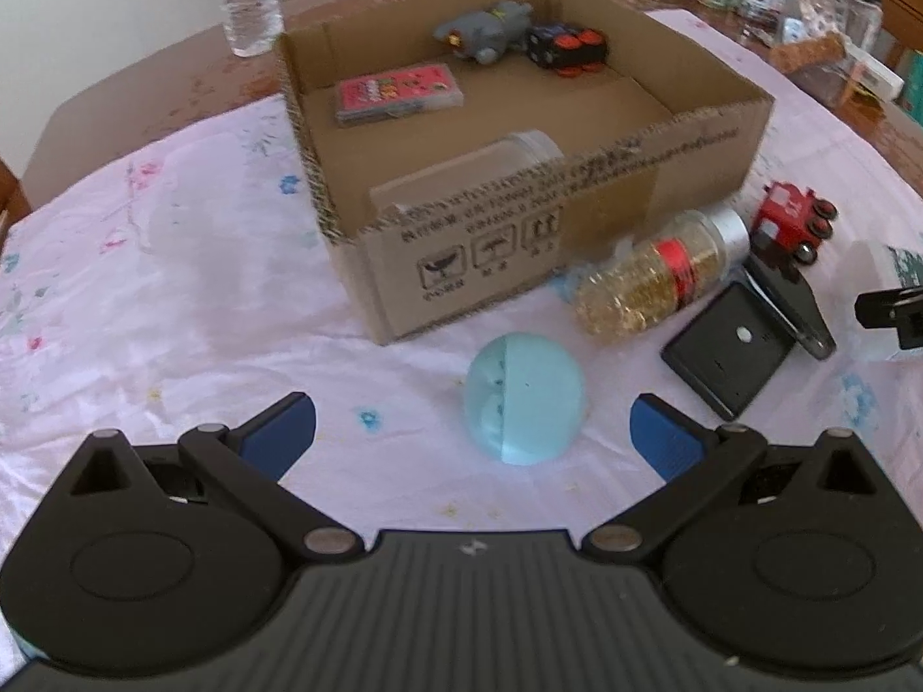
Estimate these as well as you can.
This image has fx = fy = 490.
The red toy train located at (796, 226) sits 23.1 centimeters from the camera.
The black-and-red toy located at (567, 47) sits 32.6 centimeters from the camera.
The open cardboard box located at (544, 249) sits 22.3 centimeters from the camera.
The light-blue egg-shaped case located at (525, 399) sits 18.7 centimeters from the camera.
The grey toy located at (485, 30) sits 32.7 centimeters from the camera.
The pink card pack located at (399, 99) sits 31.3 centimeters from the camera.
The light-blue egg-shaped case located at (525, 399) has a width of 5.0 centimeters.
